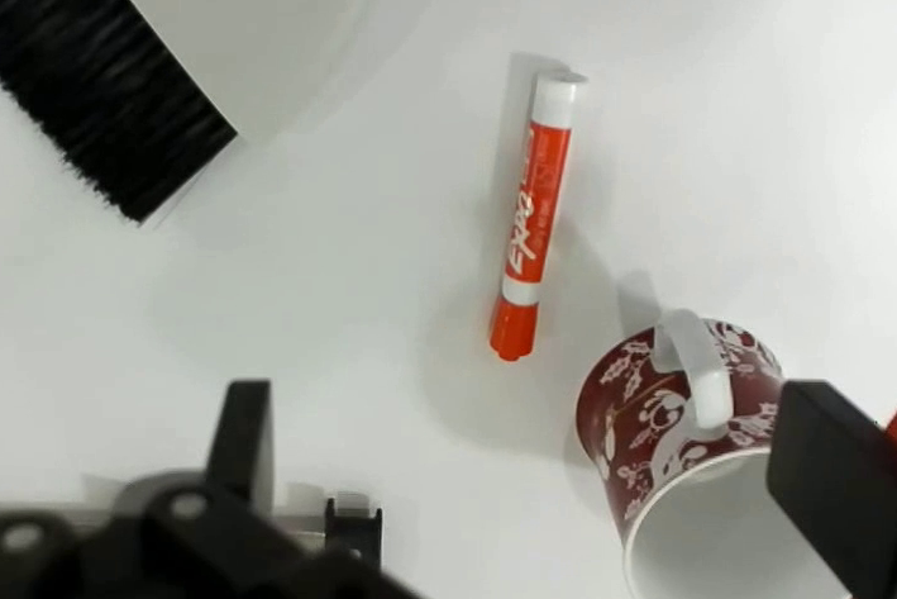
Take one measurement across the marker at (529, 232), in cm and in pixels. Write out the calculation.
Physical span ≈ 11.8 cm
Edge pixels: (504, 358), (563, 70)
Span in the image = √((563 − 504)² + (358 − 70)²) = 294 px
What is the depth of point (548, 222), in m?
0.355
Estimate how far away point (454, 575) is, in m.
0.469
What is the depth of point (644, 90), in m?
0.348
